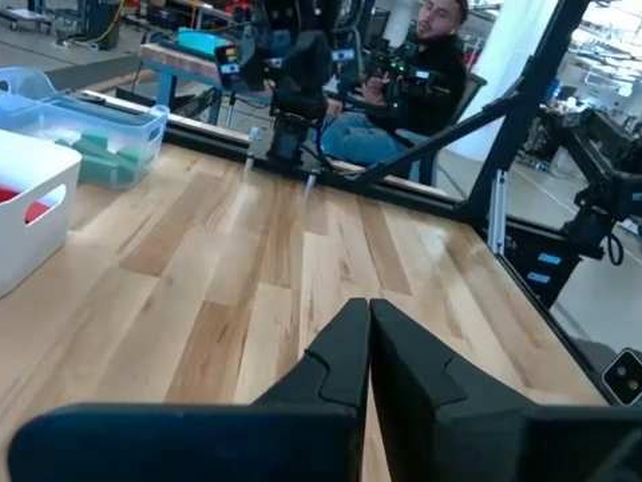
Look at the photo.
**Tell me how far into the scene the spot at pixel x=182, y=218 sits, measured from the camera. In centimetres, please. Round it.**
51 centimetres

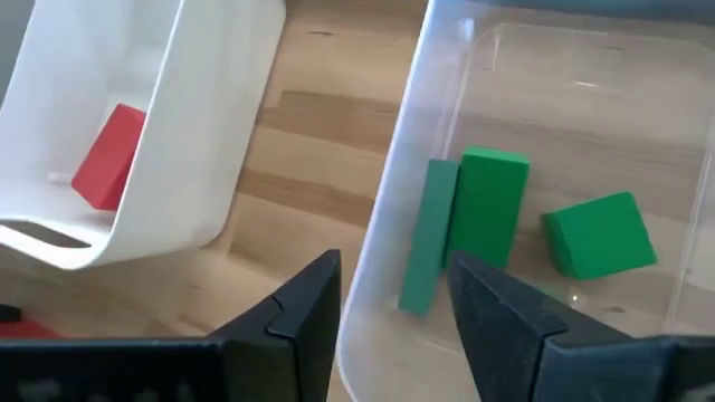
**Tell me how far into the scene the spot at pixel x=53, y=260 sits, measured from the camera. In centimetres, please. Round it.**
16 centimetres

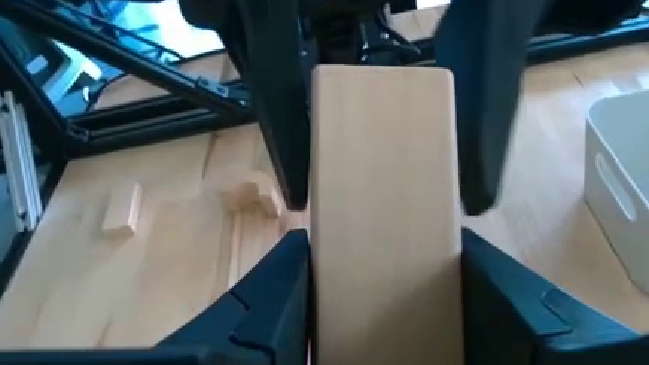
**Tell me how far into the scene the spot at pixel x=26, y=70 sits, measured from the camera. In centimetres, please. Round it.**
51 centimetres

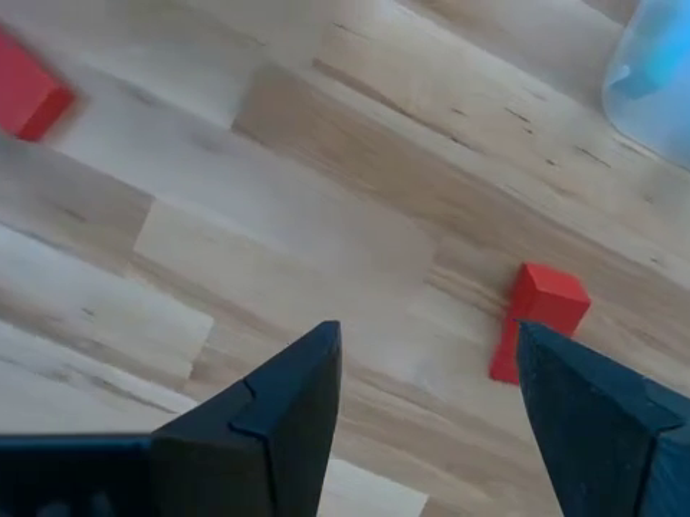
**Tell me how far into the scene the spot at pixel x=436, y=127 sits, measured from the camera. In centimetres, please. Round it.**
23 centimetres

